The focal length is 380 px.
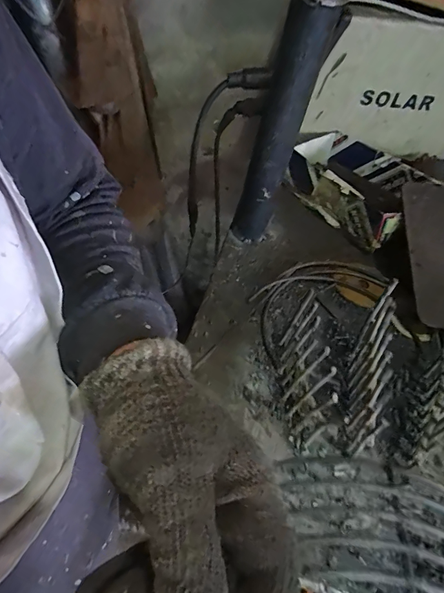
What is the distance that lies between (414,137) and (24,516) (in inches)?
32.65

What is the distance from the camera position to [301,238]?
62.4cm

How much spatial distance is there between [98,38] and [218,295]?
1.975 ft

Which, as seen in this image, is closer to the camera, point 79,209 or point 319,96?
point 79,209

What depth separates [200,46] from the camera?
93.7 cm

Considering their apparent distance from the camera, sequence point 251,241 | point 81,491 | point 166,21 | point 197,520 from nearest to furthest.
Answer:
1. point 197,520
2. point 81,491
3. point 251,241
4. point 166,21

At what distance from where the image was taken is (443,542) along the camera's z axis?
0.347m

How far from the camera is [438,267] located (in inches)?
21.41

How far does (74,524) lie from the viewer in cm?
26.2

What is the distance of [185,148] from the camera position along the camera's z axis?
44.25 inches

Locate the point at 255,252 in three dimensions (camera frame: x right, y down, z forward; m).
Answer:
(0.049, -0.064, 0.586)

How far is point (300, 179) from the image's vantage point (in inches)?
26.79

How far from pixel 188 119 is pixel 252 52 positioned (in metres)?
0.232

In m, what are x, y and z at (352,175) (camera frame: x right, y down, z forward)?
(0.233, -0.214, 0.714)

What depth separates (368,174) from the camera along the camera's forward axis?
2.278 ft

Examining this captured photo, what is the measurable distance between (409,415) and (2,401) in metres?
0.413

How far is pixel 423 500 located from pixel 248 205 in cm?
41.0

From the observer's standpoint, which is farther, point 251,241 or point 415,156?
point 415,156

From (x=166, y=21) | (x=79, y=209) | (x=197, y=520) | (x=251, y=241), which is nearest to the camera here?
(x=197, y=520)

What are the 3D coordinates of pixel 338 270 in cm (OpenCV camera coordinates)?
(17.0, -3.6, 57.5)

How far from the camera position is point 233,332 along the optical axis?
47.9cm

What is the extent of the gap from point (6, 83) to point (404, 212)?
507 mm

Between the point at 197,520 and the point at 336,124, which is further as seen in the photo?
the point at 336,124
